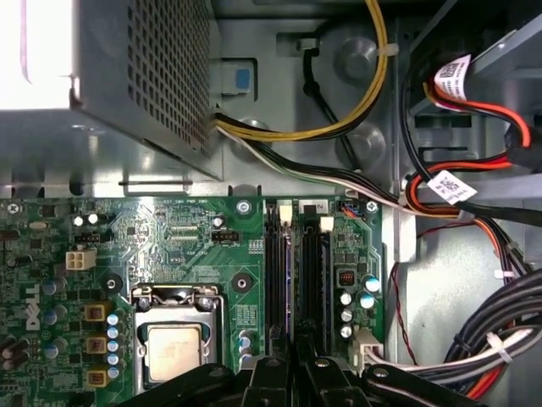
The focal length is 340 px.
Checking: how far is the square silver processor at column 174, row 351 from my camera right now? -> 7.3 inches
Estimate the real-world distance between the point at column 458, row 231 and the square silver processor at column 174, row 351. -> 7.2 inches
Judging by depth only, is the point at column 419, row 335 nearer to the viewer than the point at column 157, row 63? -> no
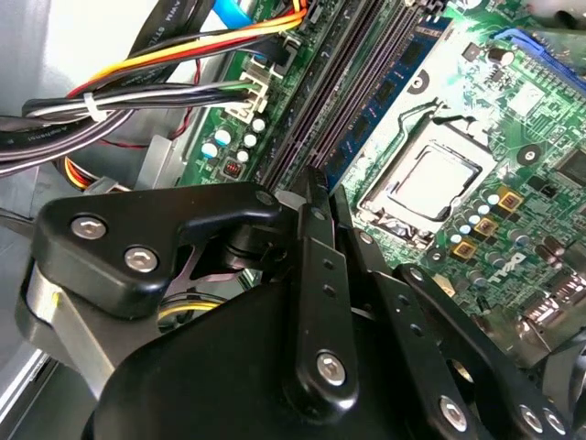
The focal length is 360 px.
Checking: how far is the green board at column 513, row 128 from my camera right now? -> 7.1 inches
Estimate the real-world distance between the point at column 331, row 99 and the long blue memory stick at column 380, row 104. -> 1.0 inches
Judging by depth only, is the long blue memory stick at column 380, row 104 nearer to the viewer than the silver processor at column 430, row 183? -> yes
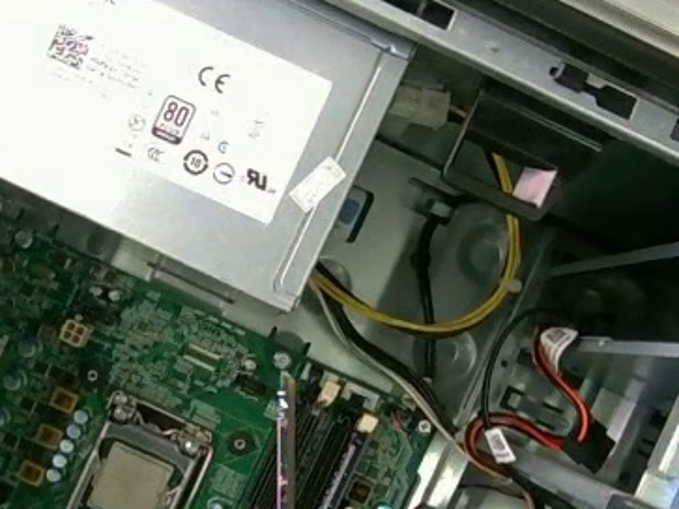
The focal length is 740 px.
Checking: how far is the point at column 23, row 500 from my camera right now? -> 12.4 inches
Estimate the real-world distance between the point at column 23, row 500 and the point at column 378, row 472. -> 6.5 inches
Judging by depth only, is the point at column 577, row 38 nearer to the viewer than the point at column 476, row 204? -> yes
